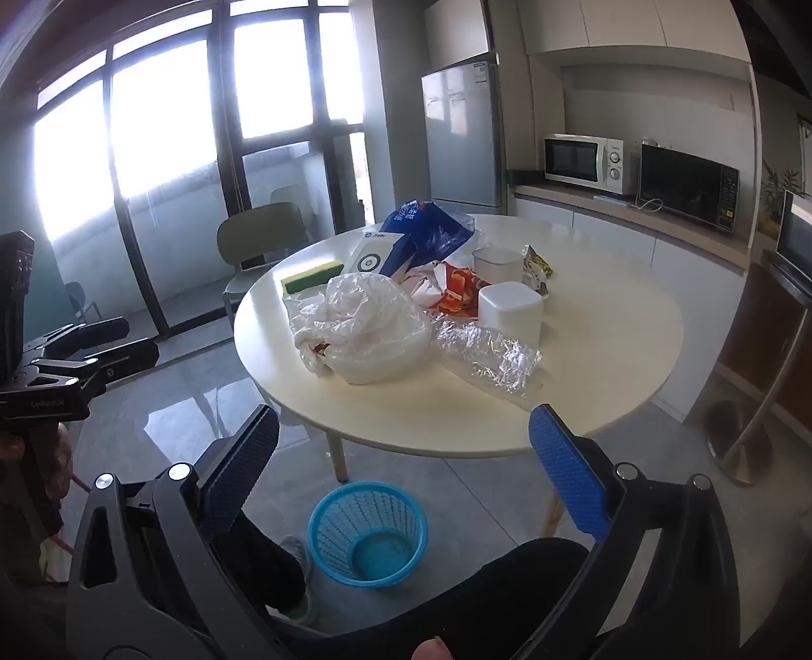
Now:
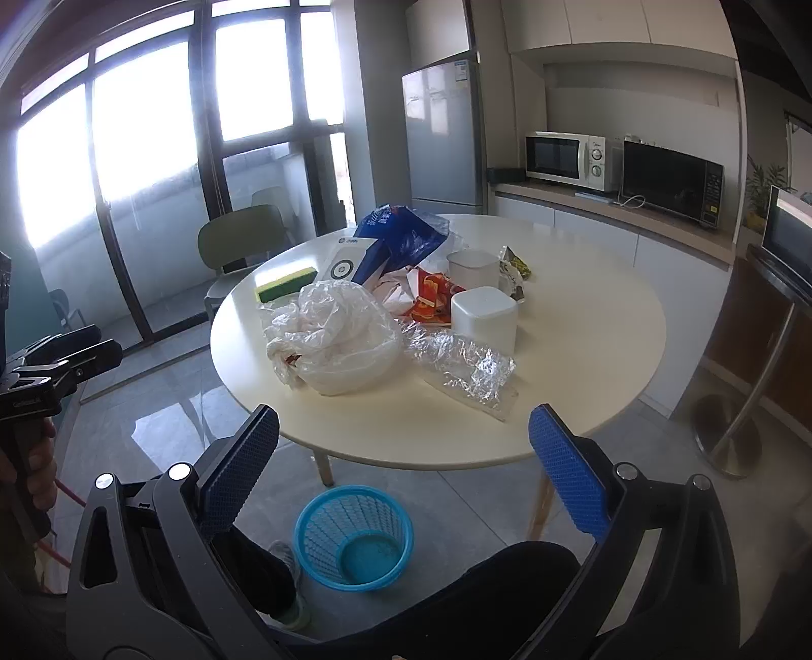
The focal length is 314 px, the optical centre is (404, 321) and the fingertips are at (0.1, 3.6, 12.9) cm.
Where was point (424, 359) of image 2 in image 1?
[452, 350]
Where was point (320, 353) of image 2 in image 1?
[350, 342]
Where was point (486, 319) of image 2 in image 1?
[513, 312]
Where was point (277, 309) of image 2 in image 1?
[304, 300]
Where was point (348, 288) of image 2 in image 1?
[377, 280]
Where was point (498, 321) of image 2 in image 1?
[524, 314]
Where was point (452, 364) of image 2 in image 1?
[480, 355]
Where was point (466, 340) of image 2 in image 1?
[493, 332]
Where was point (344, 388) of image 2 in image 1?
[372, 377]
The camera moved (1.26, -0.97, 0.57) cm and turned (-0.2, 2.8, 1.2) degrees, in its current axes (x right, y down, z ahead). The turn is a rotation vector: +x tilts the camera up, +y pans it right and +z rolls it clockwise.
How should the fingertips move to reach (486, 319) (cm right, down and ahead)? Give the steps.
Match in image 1: (513, 312)
Lens distortion: too large to triangulate
Depth ≈ 27.4 cm
Right of the camera ≈ 7.3 cm
Down from the camera ≈ -0.1 cm
From the fingertips = (right, down, depth) − fingertips = (7.3, -0.1, 27.4) − (0.1, 3.6, 12.9) = (7.2, -3.7, 14.5) cm
Between the fingers? no
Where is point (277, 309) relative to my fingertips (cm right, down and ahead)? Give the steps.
Match in image 1: (304, 300)
Lens distortion: small
Without the rotation = (304, 300) rotated by (0.2, -2.8, -1.2) degrees = (286, 301)
Parallax in x = 286 − 277 = 9 px, too small to triangulate
Depth ≈ 33.8 cm
Right of the camera ≈ -14.5 cm
Down from the camera ≈ -1.3 cm
From the fingertips = (right, down, depth) − fingertips = (-14.5, -1.3, 33.8) − (0.1, 3.6, 12.9) = (-14.6, -4.9, 20.9) cm
Between the fingers? no
